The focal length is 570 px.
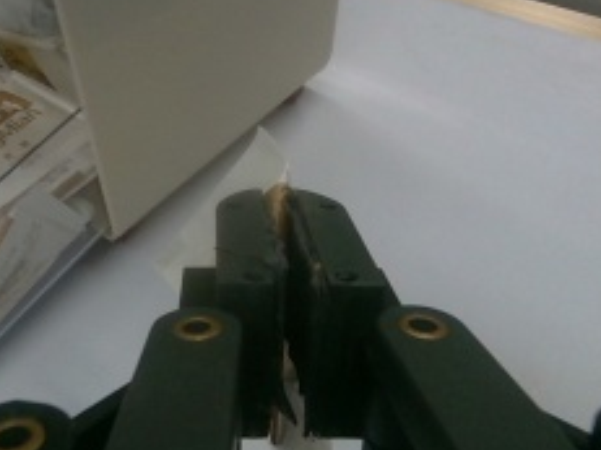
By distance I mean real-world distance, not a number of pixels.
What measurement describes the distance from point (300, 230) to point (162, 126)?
124 mm

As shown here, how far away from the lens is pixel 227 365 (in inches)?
2.53

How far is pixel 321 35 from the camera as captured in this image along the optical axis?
27.1 cm

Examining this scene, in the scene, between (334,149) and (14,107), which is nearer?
(14,107)

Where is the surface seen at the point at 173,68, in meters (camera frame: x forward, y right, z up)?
(0.190, -0.044, 0.054)

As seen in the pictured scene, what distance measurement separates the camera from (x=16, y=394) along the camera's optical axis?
0.189 meters

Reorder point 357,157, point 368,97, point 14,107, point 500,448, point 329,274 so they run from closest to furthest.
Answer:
1. point 500,448
2. point 329,274
3. point 14,107
4. point 357,157
5. point 368,97

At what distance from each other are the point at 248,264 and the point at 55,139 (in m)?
0.141

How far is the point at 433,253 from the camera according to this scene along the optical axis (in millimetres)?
246

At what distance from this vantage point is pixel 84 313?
21.1 centimetres

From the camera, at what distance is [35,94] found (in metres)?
0.204

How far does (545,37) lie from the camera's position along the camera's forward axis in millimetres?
362

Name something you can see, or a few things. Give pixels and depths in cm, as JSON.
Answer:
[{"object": "thin paper sachet", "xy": [253, 172], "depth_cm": 14.0}]

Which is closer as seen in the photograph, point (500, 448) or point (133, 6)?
point (500, 448)

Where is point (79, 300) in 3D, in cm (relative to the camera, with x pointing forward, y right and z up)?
(21.4, -8.7, -3.0)

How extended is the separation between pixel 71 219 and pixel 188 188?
0.244 ft

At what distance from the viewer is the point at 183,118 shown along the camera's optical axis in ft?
0.691

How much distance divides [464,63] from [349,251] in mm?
283
